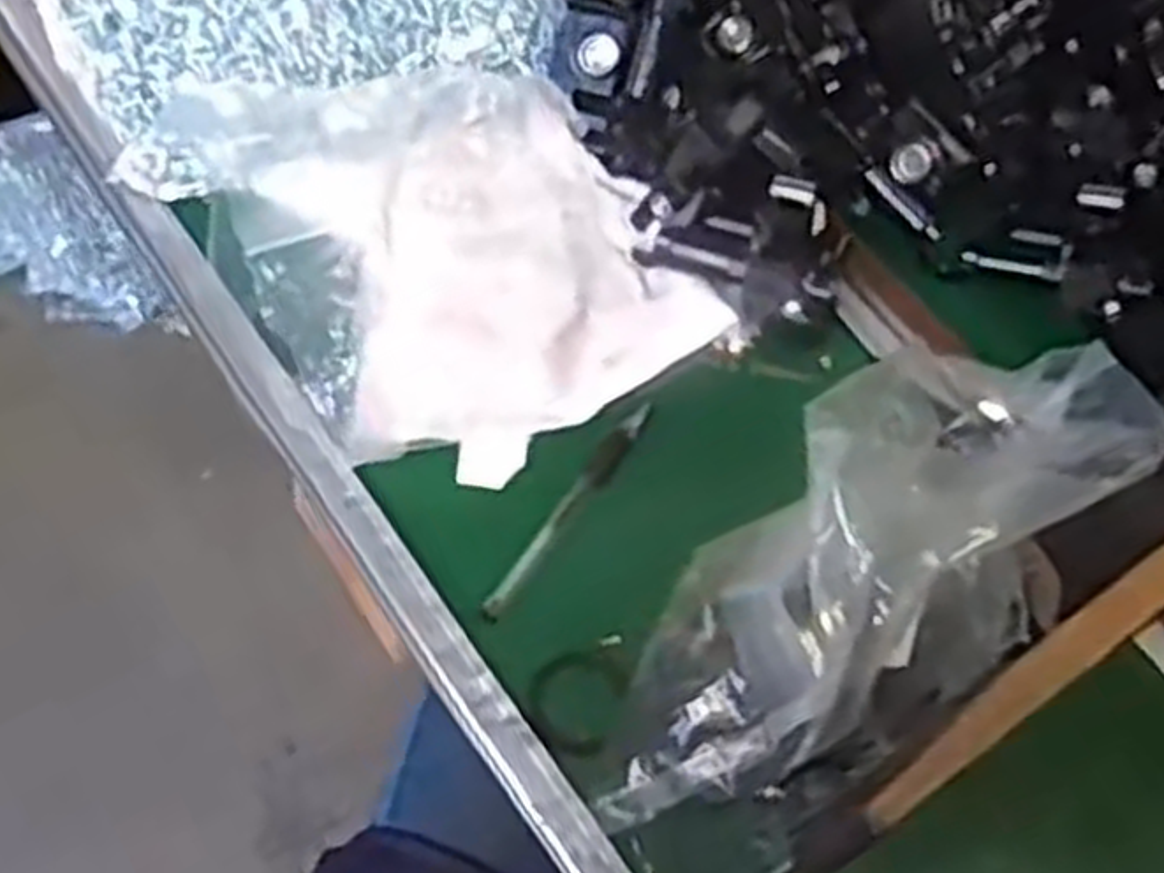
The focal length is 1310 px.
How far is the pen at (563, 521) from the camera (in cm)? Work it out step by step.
Edges: (646, 404), (490, 621)
True span across the line of sight ≈ 11.5 cm
Span in the image = √((646 − 490)² + (621 − 404)²) = 267 px
Depth = focal length × true span / span in the image = 1310 × 11.5 / 267 = 56.4 cm
